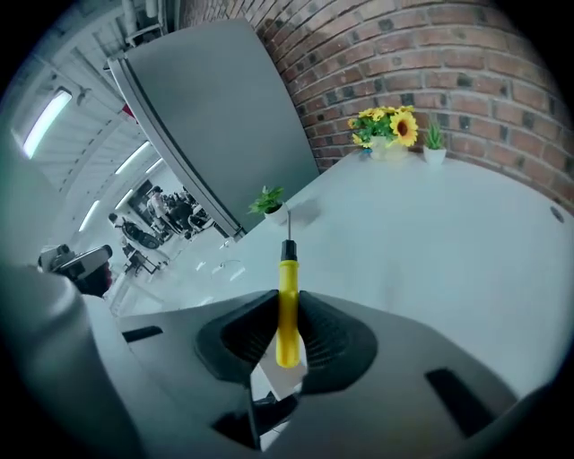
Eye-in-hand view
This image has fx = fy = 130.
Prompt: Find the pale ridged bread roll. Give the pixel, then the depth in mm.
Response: I'd need a view that shows the pale ridged bread roll, and this one doesn't.

Prompt: Now find how far pixel [292, 316] is from pixel [302, 186]. Roughly is fine.
Response: The distance is about 612 millimeters.

Prompt: Where in the image do you see a yellow-handled screwdriver, and how far from the camera (in mm)?
Response: [287, 300], 103 millimeters

